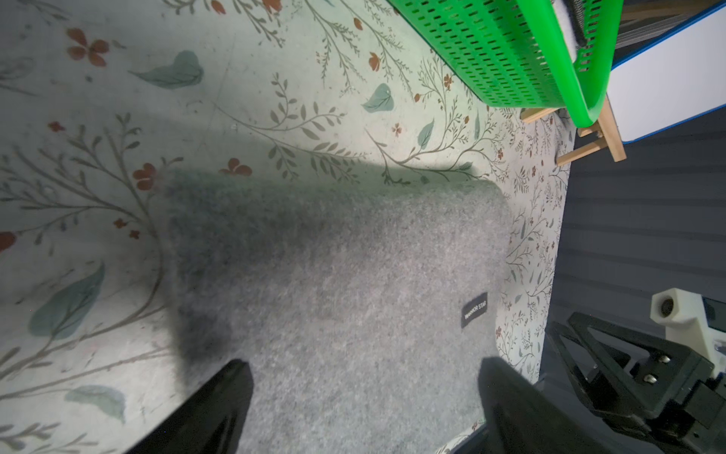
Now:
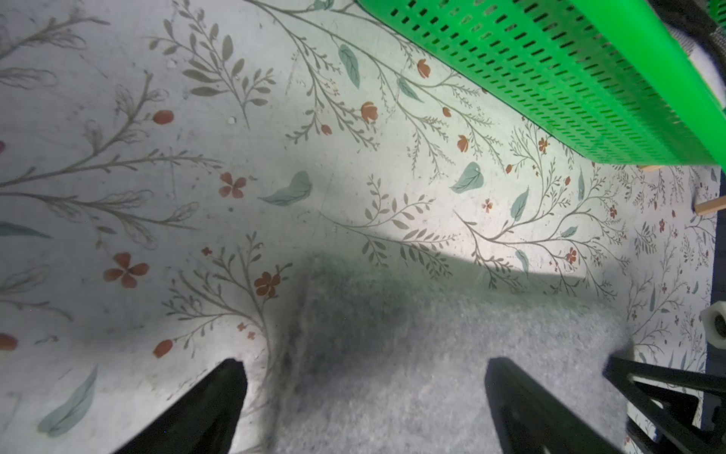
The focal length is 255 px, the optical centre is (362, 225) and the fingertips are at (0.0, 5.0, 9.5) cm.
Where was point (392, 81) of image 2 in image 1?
out of view
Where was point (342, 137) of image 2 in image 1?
[238, 21]
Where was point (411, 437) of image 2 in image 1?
[323, 323]
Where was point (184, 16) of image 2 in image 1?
out of view
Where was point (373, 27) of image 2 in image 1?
out of view
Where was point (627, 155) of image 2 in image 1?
[512, 99]
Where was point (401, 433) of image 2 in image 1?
[312, 322]
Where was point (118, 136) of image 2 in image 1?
out of view
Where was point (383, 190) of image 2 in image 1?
[290, 94]
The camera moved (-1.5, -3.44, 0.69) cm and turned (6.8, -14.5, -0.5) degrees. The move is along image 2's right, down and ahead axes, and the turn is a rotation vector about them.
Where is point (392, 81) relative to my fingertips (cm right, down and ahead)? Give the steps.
In image 1: out of view, so can't triangulate
Estimated depth ≈ 16.1 cm
Right of the camera ≈ 1.9 cm
Down from the camera ≈ -8.5 cm
From the fingertips = (right, down, depth) − fingertips = (1.9, -8.5, 16.1) − (0.0, 5.0, 9.5) = (1.9, -13.5, 6.6) cm
Between the fingers? no
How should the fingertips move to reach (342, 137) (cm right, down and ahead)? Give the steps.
In image 1: (238, 21)
Lens distortion: small, but non-square pixels can throw off triangulation
Estimated depth ≈ 14.8 cm
Right of the camera ≈ -1.2 cm
Down from the camera ≈ -4.8 cm
From the fingertips = (right, down, depth) − fingertips = (-1.2, -4.8, 14.8) − (0.0, 5.0, 9.5) = (-1.2, -9.8, 5.3) cm
Between the fingers? no
